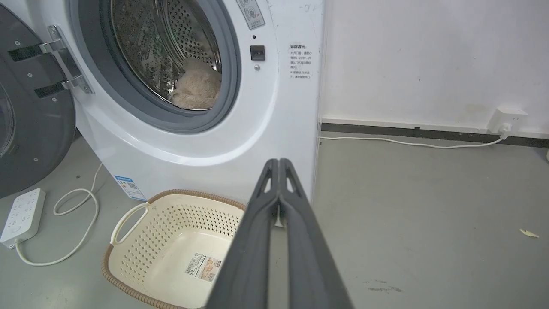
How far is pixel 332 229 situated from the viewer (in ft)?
1.981

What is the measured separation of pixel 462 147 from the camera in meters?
0.811

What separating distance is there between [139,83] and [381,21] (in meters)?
0.750

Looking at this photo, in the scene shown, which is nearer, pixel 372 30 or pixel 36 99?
pixel 36 99

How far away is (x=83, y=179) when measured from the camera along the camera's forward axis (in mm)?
855

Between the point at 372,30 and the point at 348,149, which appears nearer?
the point at 372,30

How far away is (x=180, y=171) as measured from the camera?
532mm

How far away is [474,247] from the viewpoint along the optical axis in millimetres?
524

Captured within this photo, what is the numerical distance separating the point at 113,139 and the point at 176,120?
0.631ft

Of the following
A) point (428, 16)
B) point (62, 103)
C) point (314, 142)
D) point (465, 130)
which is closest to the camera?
point (314, 142)

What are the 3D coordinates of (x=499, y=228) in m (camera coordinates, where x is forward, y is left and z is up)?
(0.555, -0.643, -0.216)

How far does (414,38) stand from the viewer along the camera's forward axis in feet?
2.220

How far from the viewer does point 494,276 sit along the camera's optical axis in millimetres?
466

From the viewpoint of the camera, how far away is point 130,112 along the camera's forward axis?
1.555 ft

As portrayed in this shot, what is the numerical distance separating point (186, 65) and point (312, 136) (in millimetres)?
467

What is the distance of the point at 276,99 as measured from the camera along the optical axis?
34.1 centimetres

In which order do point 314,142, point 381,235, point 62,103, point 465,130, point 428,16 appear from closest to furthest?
1. point 314,142
2. point 62,103
3. point 381,235
4. point 428,16
5. point 465,130

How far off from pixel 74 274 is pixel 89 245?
8.6 centimetres

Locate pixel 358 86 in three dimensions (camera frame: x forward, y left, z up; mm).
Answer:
(820, -338, 261)

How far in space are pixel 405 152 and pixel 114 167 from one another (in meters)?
1.019

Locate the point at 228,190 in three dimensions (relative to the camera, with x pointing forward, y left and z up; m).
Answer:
(0.529, 0.111, -0.096)

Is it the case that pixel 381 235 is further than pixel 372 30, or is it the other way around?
pixel 372 30

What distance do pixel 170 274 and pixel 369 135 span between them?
87.8 cm
